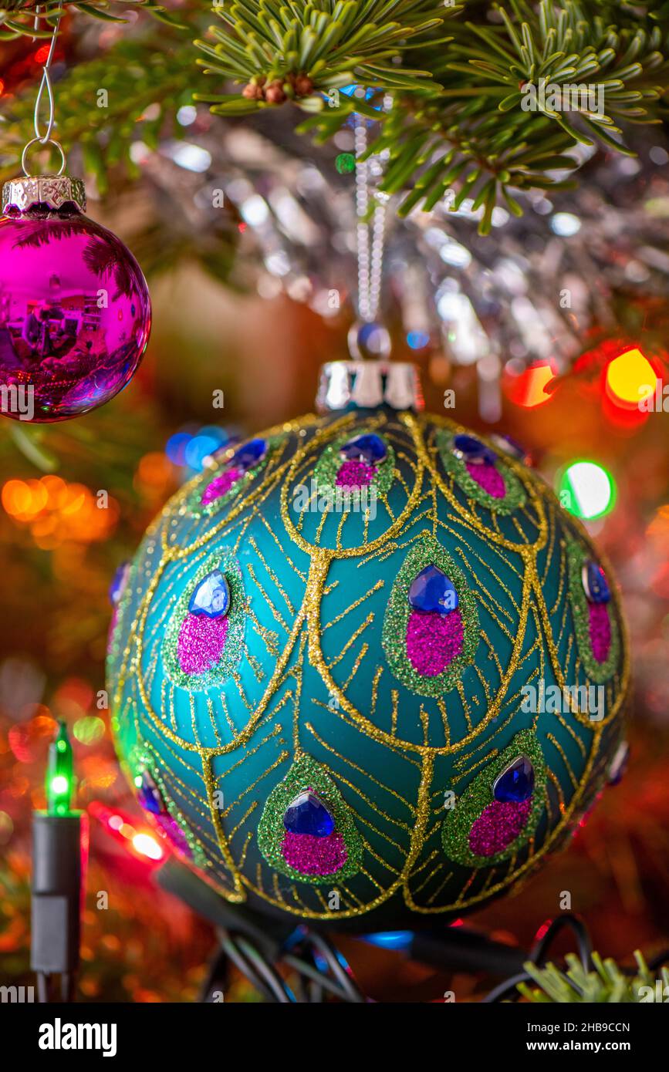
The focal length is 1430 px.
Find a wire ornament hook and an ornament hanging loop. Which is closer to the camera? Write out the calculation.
Wire ornament hook: pixel (49, 98), depth ≈ 20.1 cm
Ornament hanging loop: pixel (370, 247), depth ≈ 26.6 cm
Comparison: 20.1 < 26.6
Closer: wire ornament hook
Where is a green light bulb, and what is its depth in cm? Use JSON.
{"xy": [59, 773], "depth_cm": 23.6}
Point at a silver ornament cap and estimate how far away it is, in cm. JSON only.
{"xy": [369, 386], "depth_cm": 23.1}
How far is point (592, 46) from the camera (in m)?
0.199
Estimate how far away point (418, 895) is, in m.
0.216
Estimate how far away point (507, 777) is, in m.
0.209
